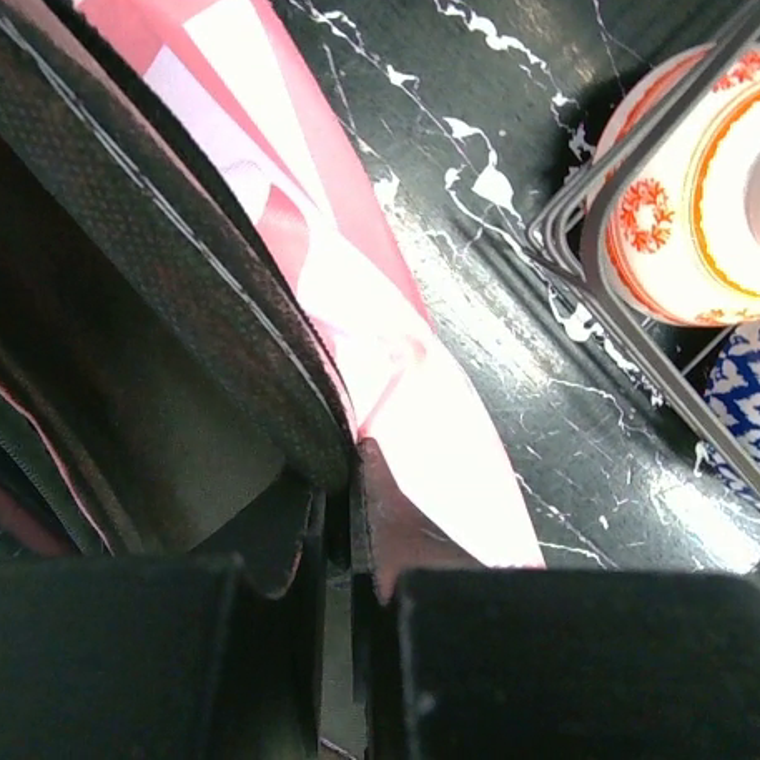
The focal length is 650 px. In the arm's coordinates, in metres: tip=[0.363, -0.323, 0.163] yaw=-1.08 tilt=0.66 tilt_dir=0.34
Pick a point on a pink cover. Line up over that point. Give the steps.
Pink cover: pixel (195, 24)
Going straight down, the gripper lands at: (303, 339)
Gap right in the image ≈ -0.031 m
Gap up in the image ≈ 0.093 m
Image right, in the arm's axes = (cos(yaw), sin(yaw)) = (cos(-1.08), sin(-1.08)) = (0.471, -0.882)
Image up, in the arm's axes = (-sin(yaw), cos(yaw)) = (0.882, 0.471)
Move = gap right * image right + gap up * image up = -0.031 * (0.471, -0.882) + 0.093 * (0.882, 0.471) = (0.067, 0.071) m
New position = tip + move = (0.363, -0.323) + (0.067, 0.071) = (0.430, -0.252) m
Distance to move = sqrt(0.067^2 + 0.071^2) = 0.098 m
Lined up to begin with (within 0.02 m)? 0.098 >= 0.02, so no
